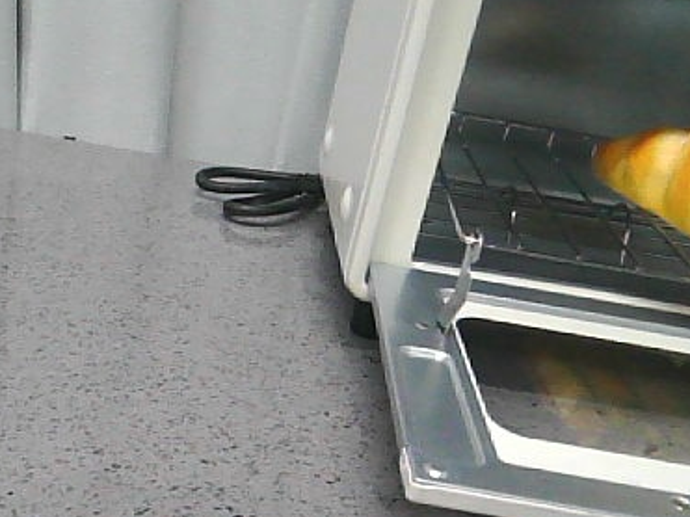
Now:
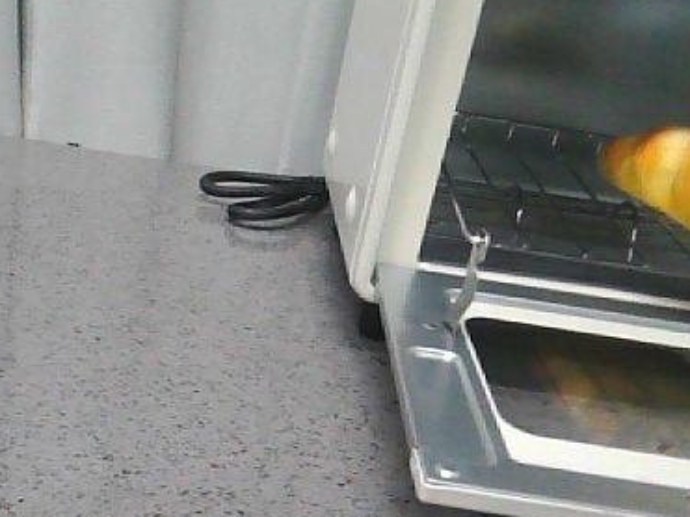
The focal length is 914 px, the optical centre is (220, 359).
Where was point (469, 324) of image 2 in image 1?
[461, 324]
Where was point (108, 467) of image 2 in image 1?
[99, 461]
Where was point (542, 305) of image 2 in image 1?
[533, 306]
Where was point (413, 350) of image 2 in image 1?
[405, 349]
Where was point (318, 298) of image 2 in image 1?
[312, 295]
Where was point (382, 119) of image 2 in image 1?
[377, 119]
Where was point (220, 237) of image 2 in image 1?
[215, 232]
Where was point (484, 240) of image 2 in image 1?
[478, 240]
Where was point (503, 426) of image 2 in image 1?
[492, 427]
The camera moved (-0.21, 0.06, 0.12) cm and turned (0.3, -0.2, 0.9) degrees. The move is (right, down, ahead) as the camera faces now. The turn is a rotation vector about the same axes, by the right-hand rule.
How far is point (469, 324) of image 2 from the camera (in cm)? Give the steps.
Same point in image 1: (461, 324)
Lens distortion: small
Without the rotation = (461, 324) rotated by (-0.3, 0.2, -0.9) degrees = (464, 325)
Shift in x = 464 - 469 = -5 px, too small to triangulate
Estimated depth ~ 37.8 cm
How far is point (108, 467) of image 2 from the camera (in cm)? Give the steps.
Same point in image 1: (99, 461)
Lens distortion: small
Without the rotation = (99, 461) rotated by (-0.3, 0.2, -0.9) degrees = (104, 468)
Shift in x = 104 - 108 = -4 px, too small to triangulate
Estimated depth ~ 31.6 cm
